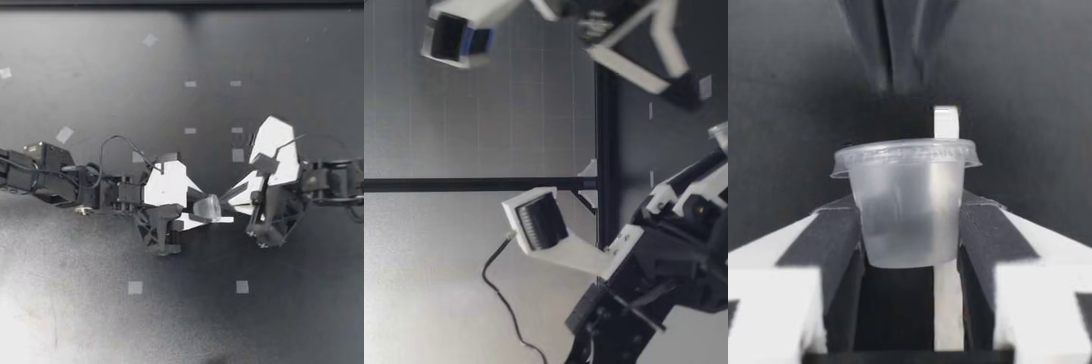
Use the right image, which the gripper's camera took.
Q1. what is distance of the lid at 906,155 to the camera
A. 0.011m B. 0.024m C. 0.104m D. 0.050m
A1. C.

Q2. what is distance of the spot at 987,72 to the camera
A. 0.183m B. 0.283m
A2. A.

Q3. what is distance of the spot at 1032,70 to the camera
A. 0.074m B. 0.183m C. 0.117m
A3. B.

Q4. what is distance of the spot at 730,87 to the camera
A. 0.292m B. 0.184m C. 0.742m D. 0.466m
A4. B.

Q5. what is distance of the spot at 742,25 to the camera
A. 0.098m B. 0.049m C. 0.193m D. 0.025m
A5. C.

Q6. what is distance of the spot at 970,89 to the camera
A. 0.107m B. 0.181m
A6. B.

